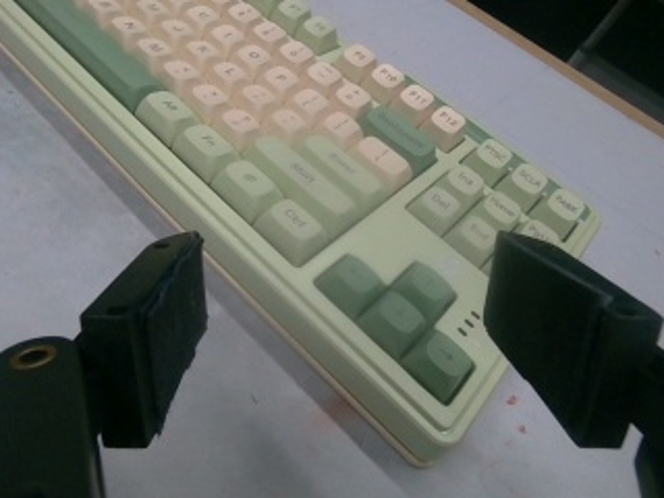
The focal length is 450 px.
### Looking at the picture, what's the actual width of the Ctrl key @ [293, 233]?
22 mm

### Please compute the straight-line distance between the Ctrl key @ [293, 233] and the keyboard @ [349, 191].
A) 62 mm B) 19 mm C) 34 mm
C

